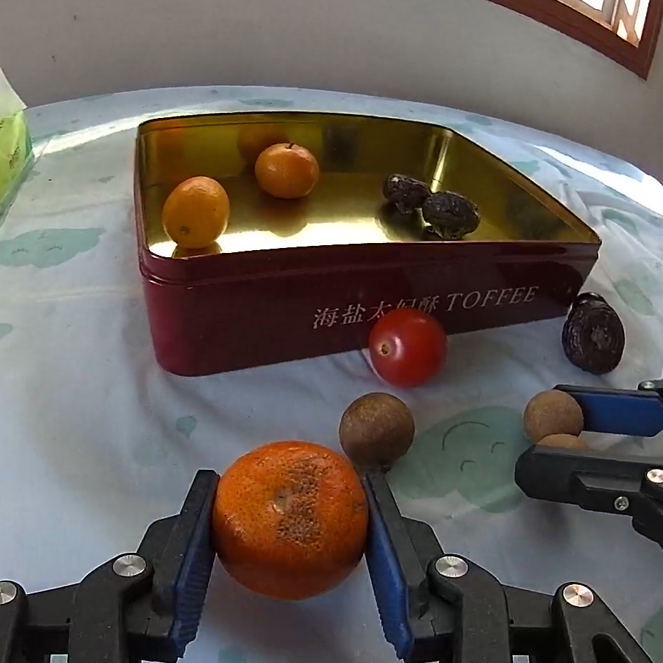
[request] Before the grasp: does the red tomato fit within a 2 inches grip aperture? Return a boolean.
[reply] true
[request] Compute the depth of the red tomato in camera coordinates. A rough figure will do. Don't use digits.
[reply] six inches
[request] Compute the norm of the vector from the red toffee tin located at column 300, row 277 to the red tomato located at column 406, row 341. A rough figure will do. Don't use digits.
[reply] two inches
